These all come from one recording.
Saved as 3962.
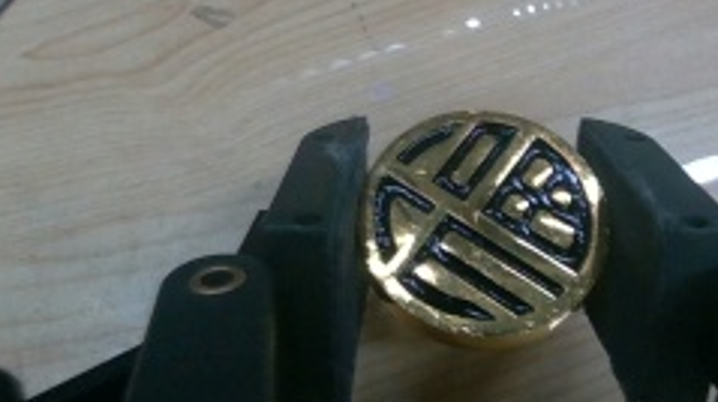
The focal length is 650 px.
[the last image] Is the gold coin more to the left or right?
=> right
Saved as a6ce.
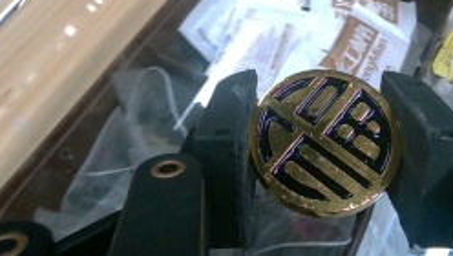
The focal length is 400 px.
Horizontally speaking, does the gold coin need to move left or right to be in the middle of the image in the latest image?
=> left
